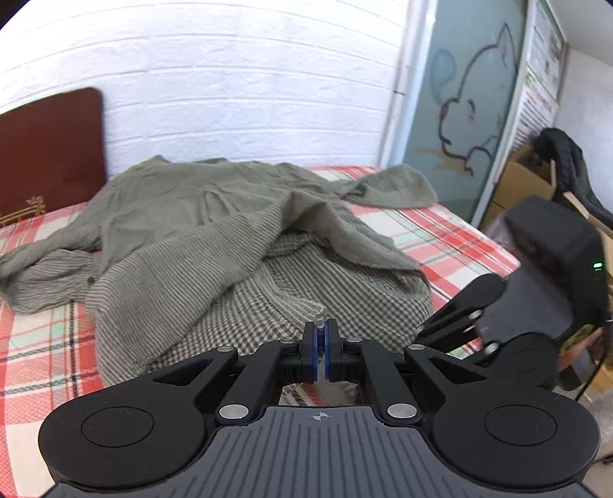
Input: The spot at [290, 197] or the spot at [431, 91], which one's closer?
Output: spot at [290, 197]
Input: Tell me the distance between the camera and the spot at [299, 372]. Measure in inches. Digits only.
Output: 3.7
Input: Which is farther away in this picture, the spot at [205, 152] or the spot at [253, 307]?
Output: spot at [205, 152]
